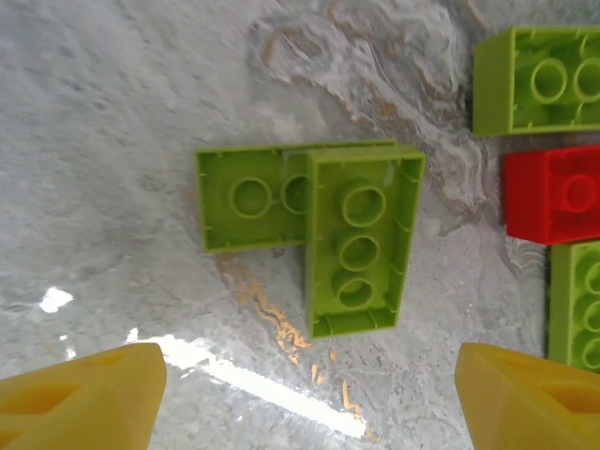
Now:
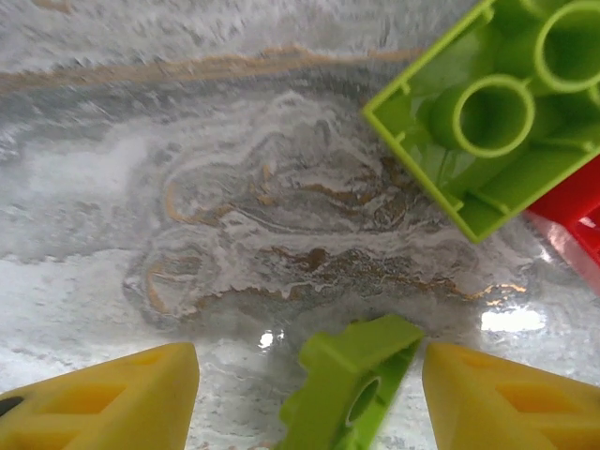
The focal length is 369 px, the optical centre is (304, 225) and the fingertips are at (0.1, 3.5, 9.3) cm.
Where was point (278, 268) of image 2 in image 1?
[363, 97]
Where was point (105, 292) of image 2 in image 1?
[235, 16]
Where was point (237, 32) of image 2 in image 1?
out of view
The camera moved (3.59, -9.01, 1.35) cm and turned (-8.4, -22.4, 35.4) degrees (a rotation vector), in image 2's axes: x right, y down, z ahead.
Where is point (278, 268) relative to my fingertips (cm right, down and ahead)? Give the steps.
In image 1: (363, 97)
Lens distortion: small
Corrected for the turn = (363, 97) rotated by (8.4, 22.4, -35.4) degrees = (403, -43)
Parallax in y = -43 - 268 = -311 px
Pixels from centre = -43 - 225 = -268 px
Depth = (focal length * move down - pixels from centre * move ahead) / parallax = (369 * (-9.01) - (-268) * 1.35) / (-311) = (-3324.69 - (-361.8)) / (-311) = -2962.89 / (-311) = 9.5 cm
Right of the camera = (x - centre x) * depth / focal length = (278 - 304) * 9.5 / 369 = -0.7 cm
Down from the camera = (y - centre y) * depth / focal length = (268 - 225) * 9.5 / 369 = 1.1 cm
From the fingertips = (right, down, depth) - fingertips = (-0.7, 1.1, 9.5) - (0.1, 3.5, 9.3) = (-0.8, -2.4, 0.2) cm
Would the fingertips close on that exact spot? no
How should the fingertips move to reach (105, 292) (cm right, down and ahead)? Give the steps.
In image 1: (235, 16)
Lens distortion: small
Corrected for the turn = (235, 16) rotated by (8.4, 22.4, -35.4) degrees = (244, -3)
Parallax in y = -3 - 292 = -295 px
Pixels from centre = -3 - 225 = -228 px
Depth = (focal length * move down - pixels from centre * move ahead) / parallax = (369 * (-9.01) - (-228) * 1.35) / (-295) = (-3324.69 - (-307.8)) / (-295) = -3016.89 / (-295) = 10.2 cm
Right of the camera = (x - centre x) * depth / focal length = (105 - 304) * 10.2 / 369 = -5.5 cm
Down from the camera = (y - centre y) * depth / focal length = (292 - 225) * 10.2 / 369 = 1.9 cm
From the fingertips = (right, down, depth) - fingertips = (-5.5, 1.9, 10.2) - (0.1, 3.5, 9.3) = (-5.6, -1.6, 0.9) cm
Would the fingertips close on that exact spot? no
